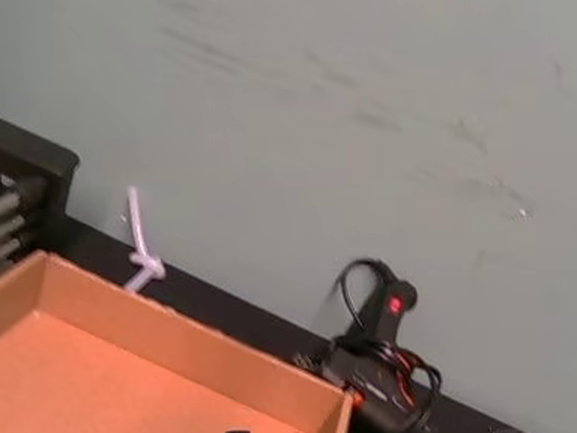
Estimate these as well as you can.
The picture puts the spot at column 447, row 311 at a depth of 42.3 centimetres.
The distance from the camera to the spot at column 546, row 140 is 36.8 centimetres.
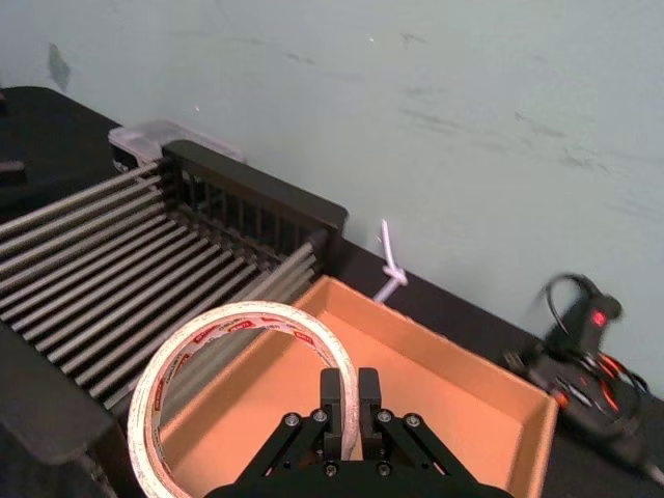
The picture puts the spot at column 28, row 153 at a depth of 55.1 centimetres.
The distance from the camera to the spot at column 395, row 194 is 41.5 centimetres.
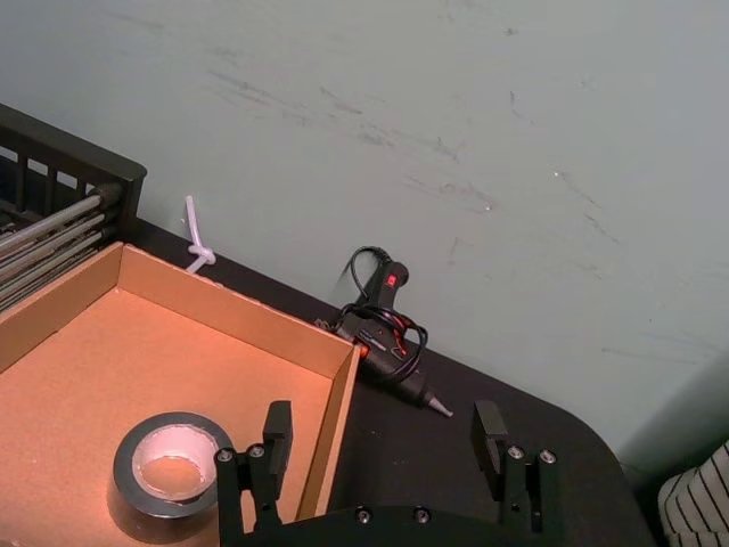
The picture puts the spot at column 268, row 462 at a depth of 15.2 centimetres.
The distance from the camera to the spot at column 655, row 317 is 42.6 centimetres.
